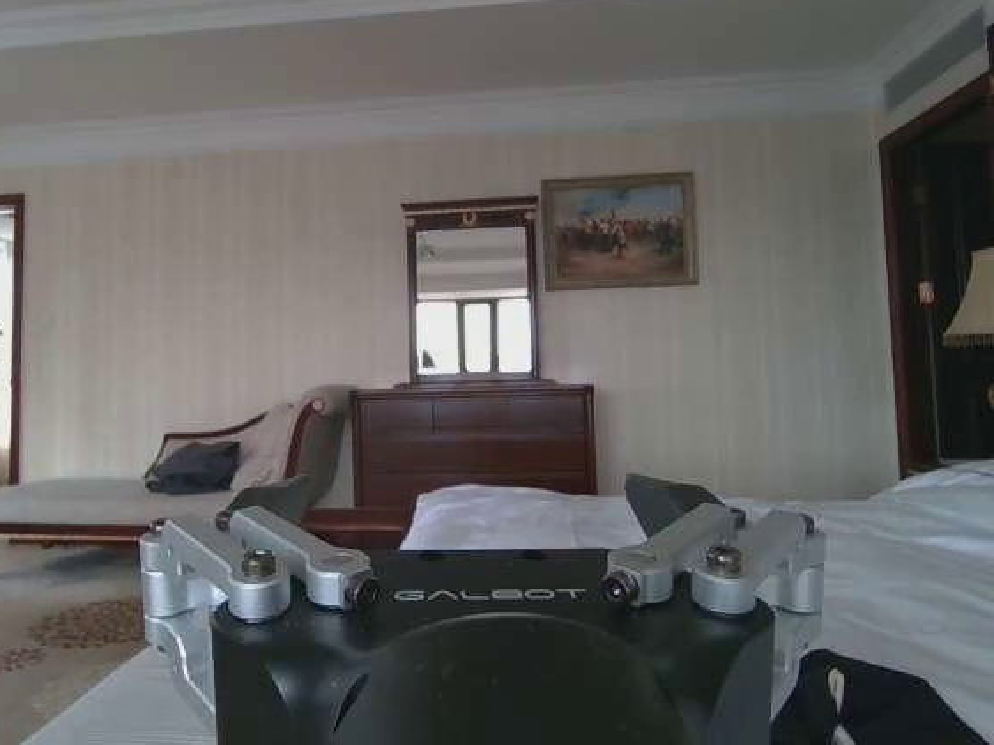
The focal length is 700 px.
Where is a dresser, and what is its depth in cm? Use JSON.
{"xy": [474, 443], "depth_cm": 331.4}
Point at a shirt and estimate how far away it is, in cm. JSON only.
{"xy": [862, 701], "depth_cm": 56.5}
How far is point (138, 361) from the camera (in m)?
4.046
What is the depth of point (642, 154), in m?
3.779
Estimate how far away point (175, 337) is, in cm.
403.1
